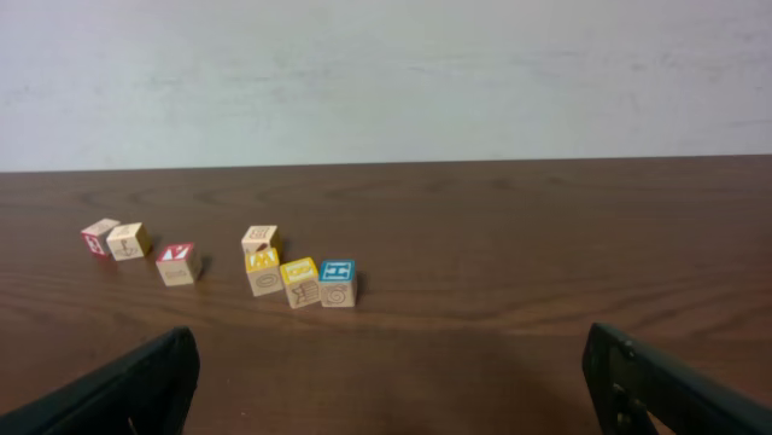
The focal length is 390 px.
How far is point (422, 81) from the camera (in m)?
0.543
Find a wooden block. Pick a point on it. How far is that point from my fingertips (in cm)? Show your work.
Where the fingertips would meet: pixel (381, 360), depth ≈ 9.5 cm
Wooden block: pixel (339, 270), depth ≈ 34.2 cm
Ahead = object depth - fingertip depth = 34.2 - 9.5 = 24.7 cm
Right of the fingertips ≈ -3.7 cm
Down from the fingertips ≈ 1.2 cm
Total distance = √(ahead² + right² + down²) = √(24.7² + (-3.7)² + 1.2²) = 25.0 cm
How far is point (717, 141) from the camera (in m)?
0.544
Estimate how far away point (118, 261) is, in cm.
43.3
